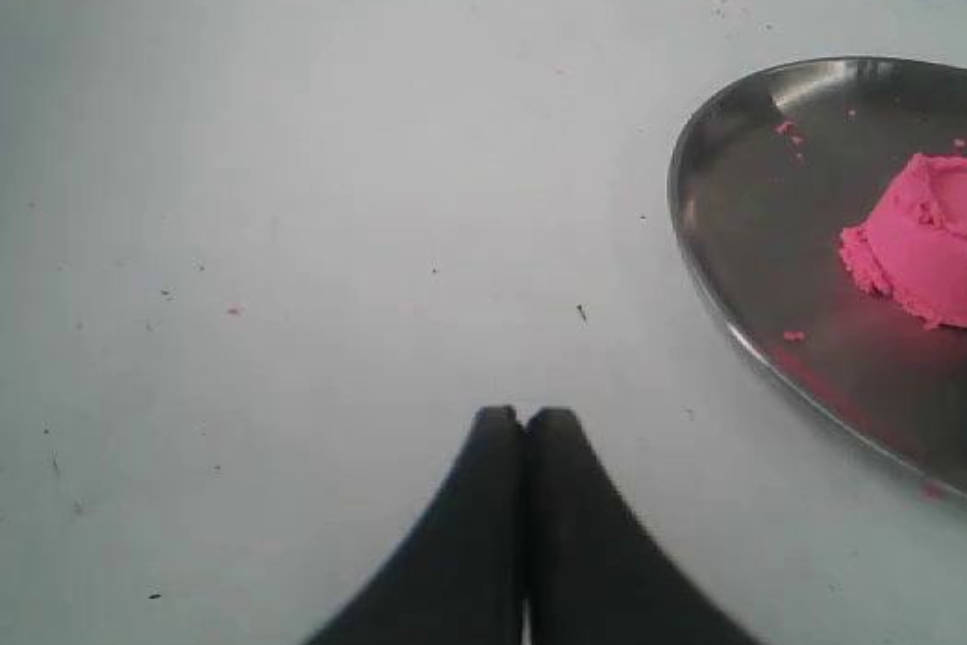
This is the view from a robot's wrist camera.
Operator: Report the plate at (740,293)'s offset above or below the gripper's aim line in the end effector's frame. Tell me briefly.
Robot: Move the gripper 6.3 cm down.
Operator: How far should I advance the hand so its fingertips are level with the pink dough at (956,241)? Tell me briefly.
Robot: Estimated 19.1 cm.
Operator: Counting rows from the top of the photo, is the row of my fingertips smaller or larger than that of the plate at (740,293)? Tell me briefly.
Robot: The row number is larger for the fingertips.
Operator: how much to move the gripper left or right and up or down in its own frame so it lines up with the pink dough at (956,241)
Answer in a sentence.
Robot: The gripper should go 14.8 cm to the right and 4.1 cm down.
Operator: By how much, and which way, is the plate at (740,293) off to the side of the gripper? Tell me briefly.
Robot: From here, 7.8 cm to the right.
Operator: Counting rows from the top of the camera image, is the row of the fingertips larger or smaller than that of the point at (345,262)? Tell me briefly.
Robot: The row number is larger for the fingertips.
